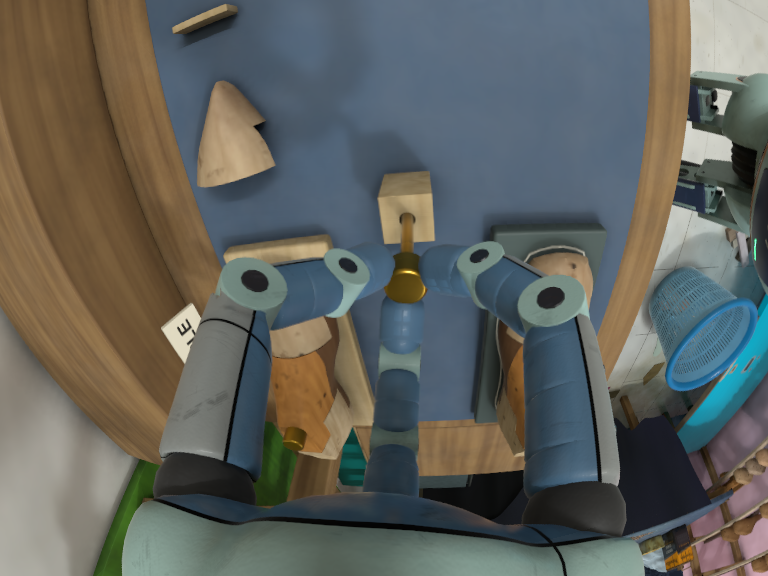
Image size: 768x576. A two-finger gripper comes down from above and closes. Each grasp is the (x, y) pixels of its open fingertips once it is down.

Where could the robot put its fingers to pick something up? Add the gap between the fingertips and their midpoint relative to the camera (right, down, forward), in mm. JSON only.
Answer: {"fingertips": [[194, 148], [288, 132]], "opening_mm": 69, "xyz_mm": [-91, -92, 187]}

